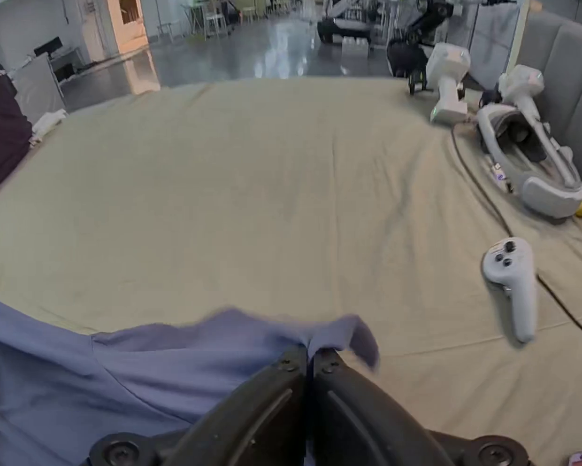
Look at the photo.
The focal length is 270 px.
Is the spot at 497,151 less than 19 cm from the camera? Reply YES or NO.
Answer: NO
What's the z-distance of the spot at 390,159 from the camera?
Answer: Estimated at 42.3 cm.
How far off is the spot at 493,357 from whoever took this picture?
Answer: 20.9 cm or so.
